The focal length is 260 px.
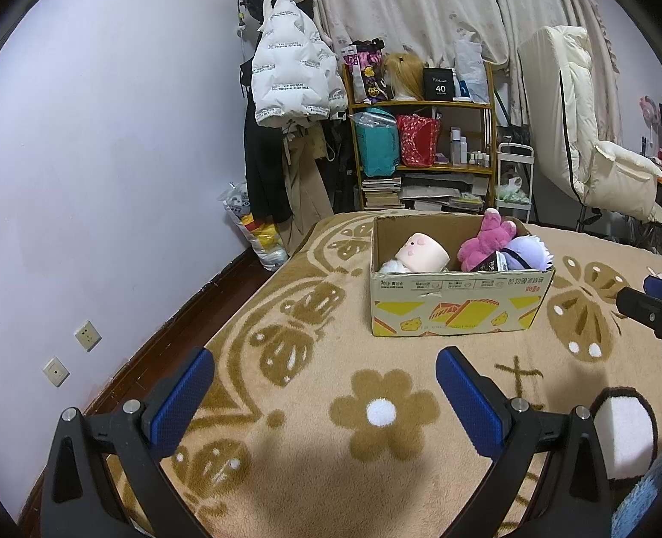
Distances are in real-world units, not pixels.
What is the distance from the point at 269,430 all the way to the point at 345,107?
3.954 ft

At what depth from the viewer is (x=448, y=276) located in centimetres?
26.9

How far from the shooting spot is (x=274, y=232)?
126.6cm

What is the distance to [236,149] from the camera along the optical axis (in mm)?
1221

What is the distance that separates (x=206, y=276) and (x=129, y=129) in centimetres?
78.9

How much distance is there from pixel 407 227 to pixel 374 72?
3.278ft

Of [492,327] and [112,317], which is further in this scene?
[112,317]

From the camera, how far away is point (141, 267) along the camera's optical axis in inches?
33.68

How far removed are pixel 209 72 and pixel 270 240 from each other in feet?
3.128

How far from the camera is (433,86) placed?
3.036 ft

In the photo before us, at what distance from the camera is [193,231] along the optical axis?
3.550ft

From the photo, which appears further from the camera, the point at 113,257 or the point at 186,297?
the point at 186,297

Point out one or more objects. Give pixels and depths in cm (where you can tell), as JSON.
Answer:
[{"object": "magenta plush", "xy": [487, 241], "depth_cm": 34.6}, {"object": "white padded chair", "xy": [585, 135]}, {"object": "carpet", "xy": [384, 412], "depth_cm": 25.4}, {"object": "cardboard box", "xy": [457, 308], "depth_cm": 29.7}, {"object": "wooden shelf", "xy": [432, 168], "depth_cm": 113.1}, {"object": "wall", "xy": [94, 207]}]

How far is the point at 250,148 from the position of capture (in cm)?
106.4

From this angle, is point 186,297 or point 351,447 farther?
point 186,297

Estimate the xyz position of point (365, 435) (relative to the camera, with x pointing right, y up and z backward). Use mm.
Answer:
(37, -172, -232)

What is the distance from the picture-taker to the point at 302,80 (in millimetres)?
797

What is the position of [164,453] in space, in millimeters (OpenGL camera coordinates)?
(-50, -56, -53)
